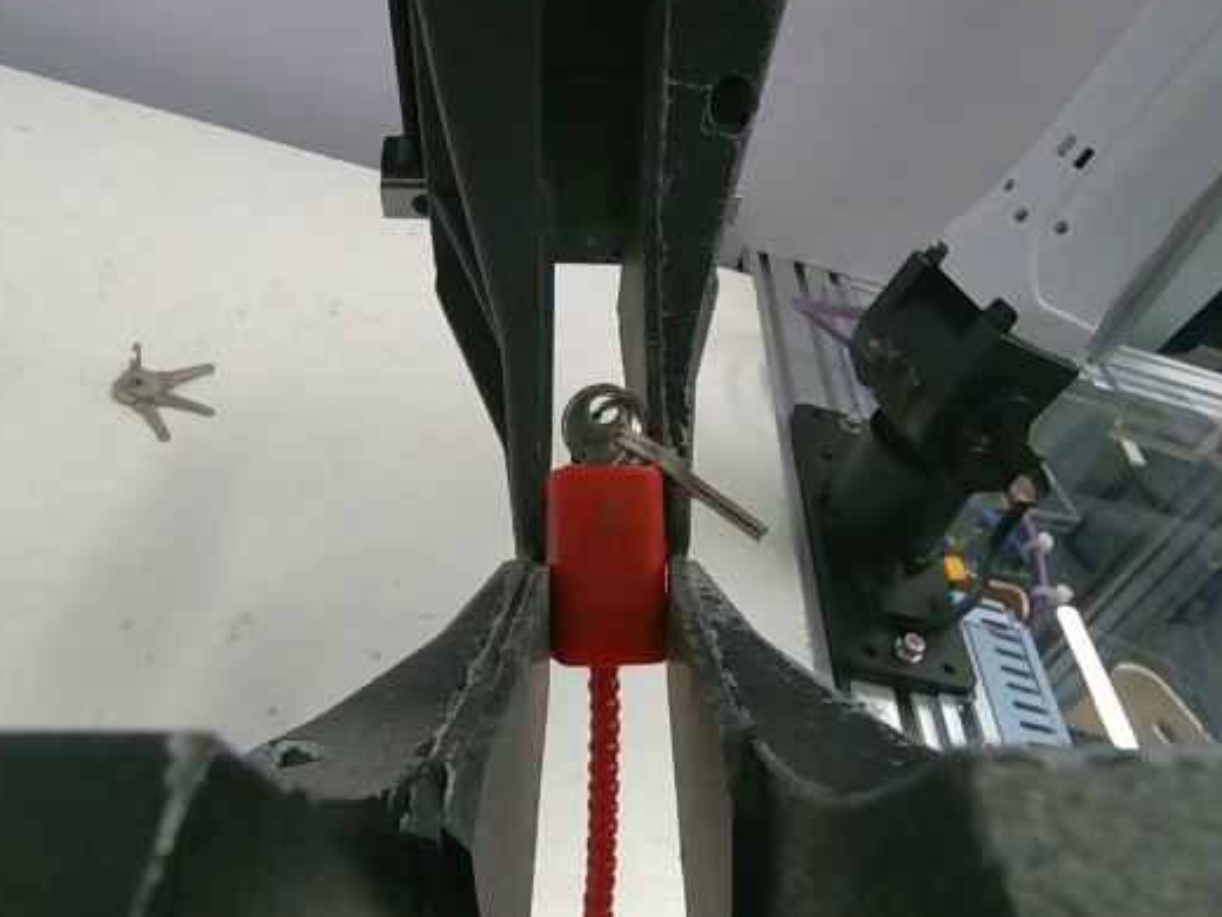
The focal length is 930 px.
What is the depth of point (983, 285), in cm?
38.1
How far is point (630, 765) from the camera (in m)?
0.346
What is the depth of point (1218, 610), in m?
0.534
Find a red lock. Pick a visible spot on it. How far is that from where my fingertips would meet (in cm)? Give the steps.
Where the fingertips would meet: at (608, 582), depth ~ 14.9 cm
Red lock: at (609, 544), depth ~ 14.2 cm
Forward = object depth - fingertip depth = 14.2 - 14.9 = -0.7 cm
Right of the fingertips ~ 0.0 cm
Down from the fingertips ~ -0.7 cm
Distance = sqrt(forward**2 + right**2 + down**2) = sqrt((-0.7)**2 + 0.0**2 + (-0.7)**2) = 1.0 cm
